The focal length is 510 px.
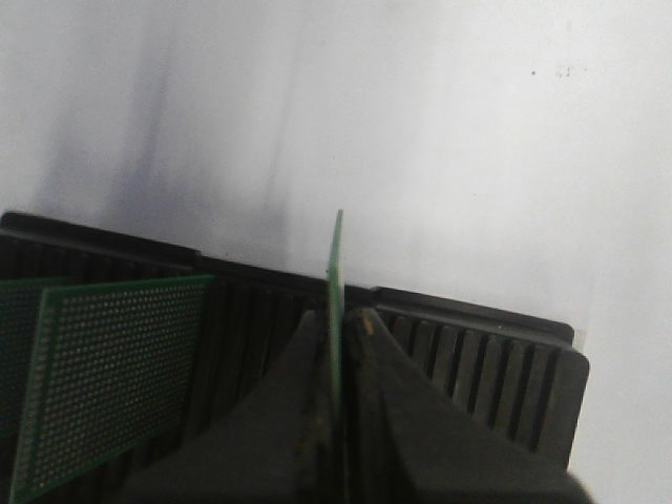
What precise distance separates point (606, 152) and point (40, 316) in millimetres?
241

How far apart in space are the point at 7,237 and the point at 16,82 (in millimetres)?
86

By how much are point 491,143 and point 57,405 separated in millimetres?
204

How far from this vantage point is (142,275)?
0.686 feet

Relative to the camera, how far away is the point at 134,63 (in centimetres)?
24.9

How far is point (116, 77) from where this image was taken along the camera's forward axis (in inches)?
9.80

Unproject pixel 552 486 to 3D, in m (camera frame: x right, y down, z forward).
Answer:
(0.023, 0.027, 0.054)

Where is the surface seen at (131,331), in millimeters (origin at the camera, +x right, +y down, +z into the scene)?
(-68, 34, 171)

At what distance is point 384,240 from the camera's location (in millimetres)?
244

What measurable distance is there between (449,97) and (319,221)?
0.284 ft

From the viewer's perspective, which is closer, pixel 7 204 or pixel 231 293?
pixel 231 293

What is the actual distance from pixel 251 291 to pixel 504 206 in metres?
0.125

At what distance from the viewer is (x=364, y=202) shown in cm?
24.5

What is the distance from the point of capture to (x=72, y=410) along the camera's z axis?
0.501 ft

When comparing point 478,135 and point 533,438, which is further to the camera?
point 478,135

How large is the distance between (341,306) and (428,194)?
11.0cm

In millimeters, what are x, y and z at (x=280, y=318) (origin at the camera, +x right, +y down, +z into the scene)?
(-23, 36, 207)

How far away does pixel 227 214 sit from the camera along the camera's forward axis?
9.63 inches

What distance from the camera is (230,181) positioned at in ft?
0.806

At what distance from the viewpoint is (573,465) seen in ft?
0.774

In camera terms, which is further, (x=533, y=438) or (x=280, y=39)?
(x=280, y=39)
